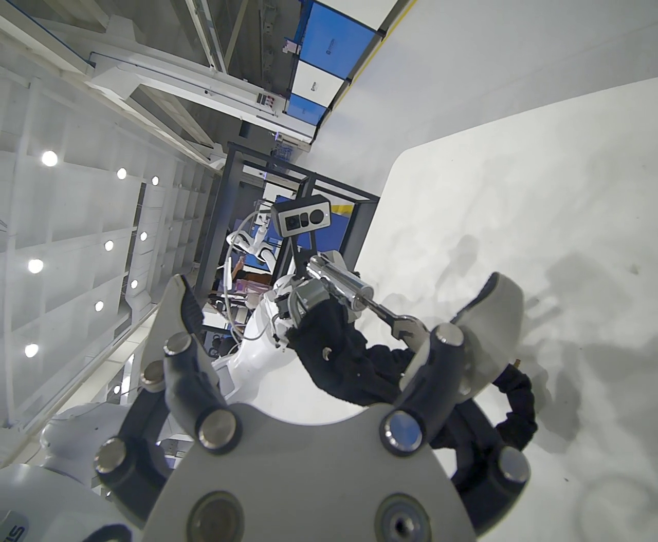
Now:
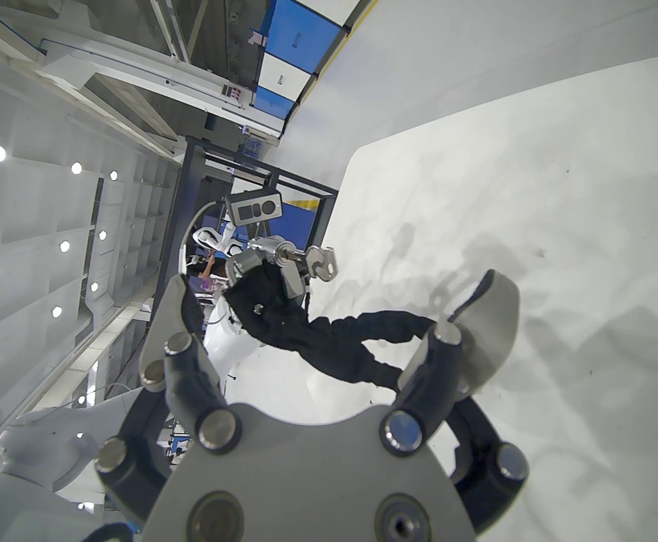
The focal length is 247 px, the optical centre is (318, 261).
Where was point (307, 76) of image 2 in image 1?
[340, 81]
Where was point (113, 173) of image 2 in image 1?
[154, 179]
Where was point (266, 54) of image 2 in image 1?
[300, 62]
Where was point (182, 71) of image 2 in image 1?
[220, 81]
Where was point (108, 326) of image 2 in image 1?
[144, 321]
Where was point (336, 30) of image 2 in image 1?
[371, 34]
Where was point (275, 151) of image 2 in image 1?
[306, 156]
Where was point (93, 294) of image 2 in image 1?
[133, 291]
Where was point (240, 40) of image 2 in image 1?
[274, 50]
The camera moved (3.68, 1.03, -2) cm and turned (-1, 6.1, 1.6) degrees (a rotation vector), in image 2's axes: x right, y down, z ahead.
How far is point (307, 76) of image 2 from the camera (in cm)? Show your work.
Same point in image 1: (340, 81)
Lens distortion: too large to triangulate
Depth ≈ 429.4 cm
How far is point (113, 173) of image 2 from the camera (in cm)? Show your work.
Same point in image 1: (154, 179)
Lens distortion: too large to triangulate
Depth ≈ 524.1 cm
